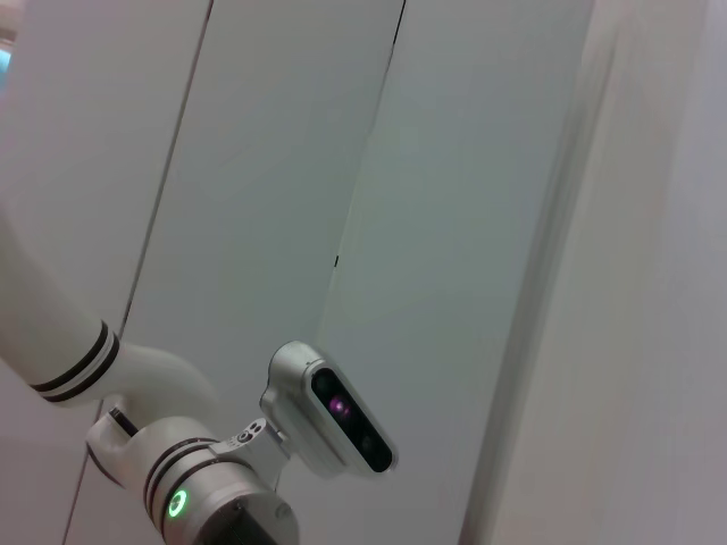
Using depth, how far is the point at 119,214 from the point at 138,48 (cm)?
34.7
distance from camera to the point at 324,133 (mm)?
1502
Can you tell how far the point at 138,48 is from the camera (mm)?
1444
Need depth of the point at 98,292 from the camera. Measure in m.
1.499
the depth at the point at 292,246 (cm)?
152.4
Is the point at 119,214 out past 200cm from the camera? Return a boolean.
False
